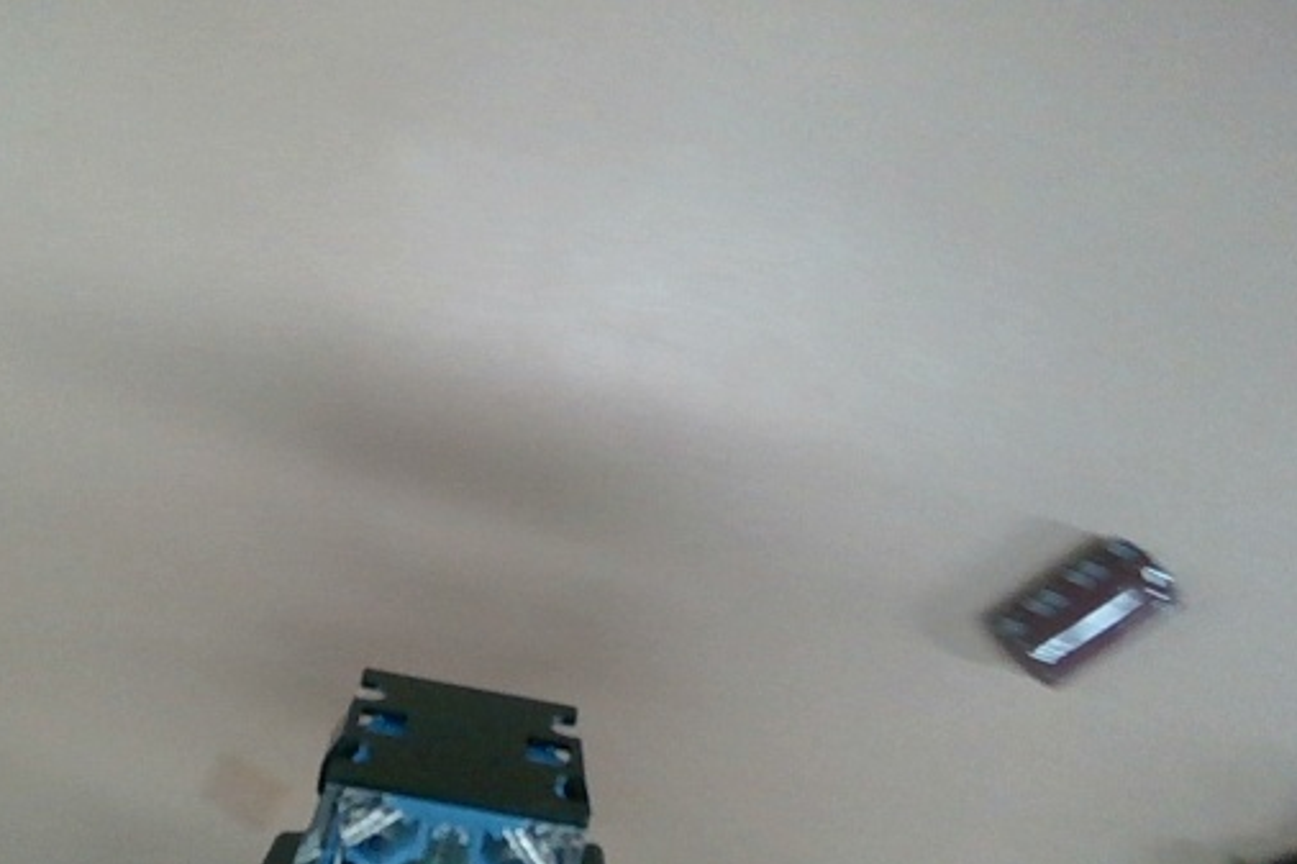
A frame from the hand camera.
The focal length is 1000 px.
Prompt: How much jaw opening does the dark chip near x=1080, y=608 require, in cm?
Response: Just about 3.5 cm.

